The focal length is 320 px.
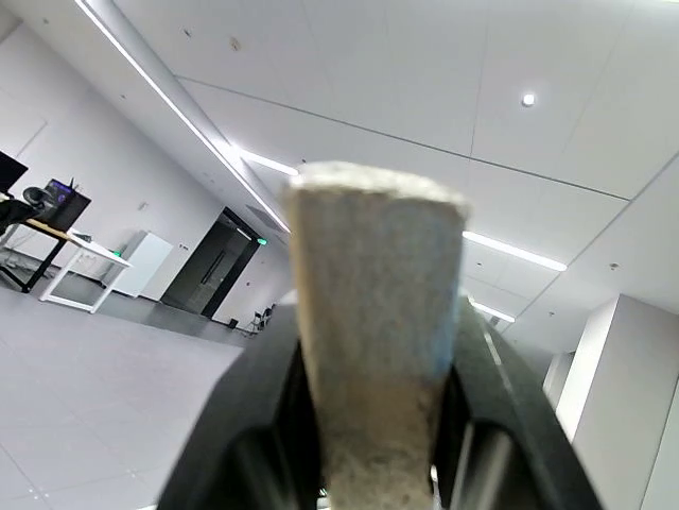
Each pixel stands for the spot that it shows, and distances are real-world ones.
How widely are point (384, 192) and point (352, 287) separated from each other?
16mm

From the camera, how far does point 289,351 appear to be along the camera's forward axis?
0.061m

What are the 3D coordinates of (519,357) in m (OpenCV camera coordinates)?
(0.032, 0.016, 0.061)

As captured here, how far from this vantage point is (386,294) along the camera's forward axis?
54 mm

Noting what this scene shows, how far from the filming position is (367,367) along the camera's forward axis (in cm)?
5.7

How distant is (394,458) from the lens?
0.206 ft

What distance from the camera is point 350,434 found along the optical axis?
61 mm

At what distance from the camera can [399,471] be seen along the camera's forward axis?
0.064 m

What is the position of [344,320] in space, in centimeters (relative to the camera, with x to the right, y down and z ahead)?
(-0.1, 0.8, 5.5)

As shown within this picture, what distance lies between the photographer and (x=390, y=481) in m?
0.065

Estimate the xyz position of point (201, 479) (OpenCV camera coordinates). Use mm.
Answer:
(-22, 30, 46)

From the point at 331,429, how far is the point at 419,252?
0.123 feet

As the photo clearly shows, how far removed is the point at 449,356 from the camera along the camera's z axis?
58mm

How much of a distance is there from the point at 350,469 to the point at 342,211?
5.1 centimetres

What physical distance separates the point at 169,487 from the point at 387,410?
36 mm

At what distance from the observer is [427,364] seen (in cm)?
5.7
